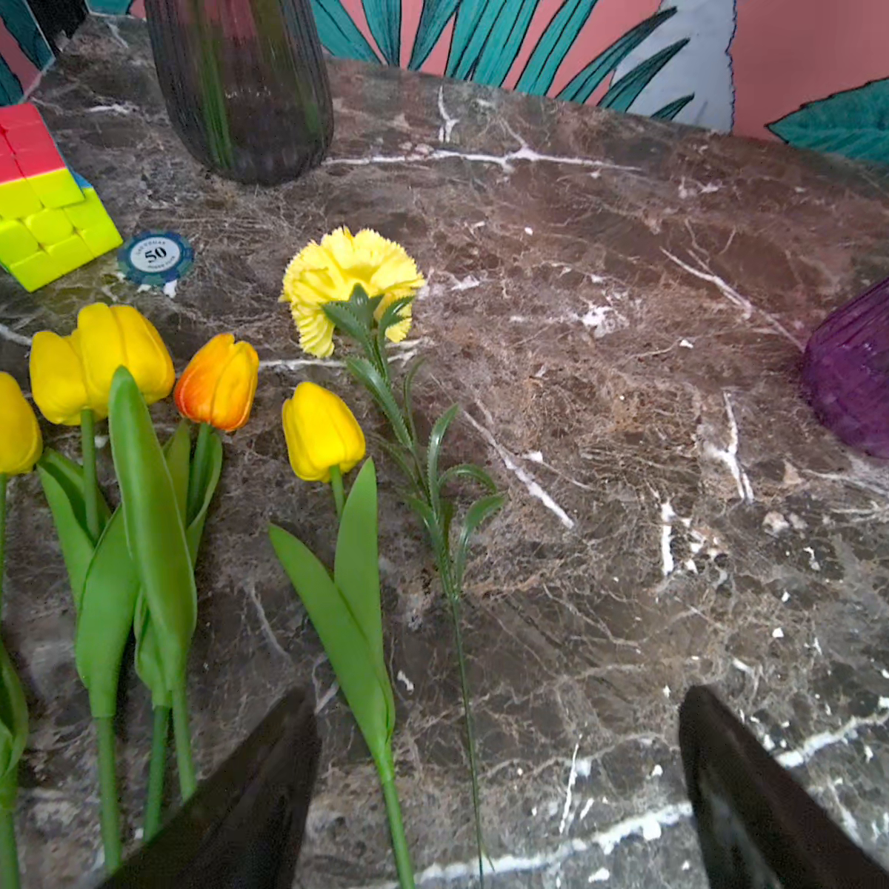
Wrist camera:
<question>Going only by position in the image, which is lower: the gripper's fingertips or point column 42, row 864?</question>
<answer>Point column 42, row 864 is lower in the image.</answer>
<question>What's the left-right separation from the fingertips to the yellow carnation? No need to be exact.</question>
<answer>It's 79 millimetres to the left.</answer>
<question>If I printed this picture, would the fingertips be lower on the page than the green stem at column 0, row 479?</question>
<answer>Yes.</answer>
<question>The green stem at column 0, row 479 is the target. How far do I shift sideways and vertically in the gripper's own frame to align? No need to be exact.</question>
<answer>Go 211 millimetres to the left and 26 millimetres down.</answer>
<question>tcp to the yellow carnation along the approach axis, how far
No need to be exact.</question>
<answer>About 197 millimetres, forward only.</answer>
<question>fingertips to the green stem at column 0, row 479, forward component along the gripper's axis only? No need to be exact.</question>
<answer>119 millimetres in the pointing direction.</answer>
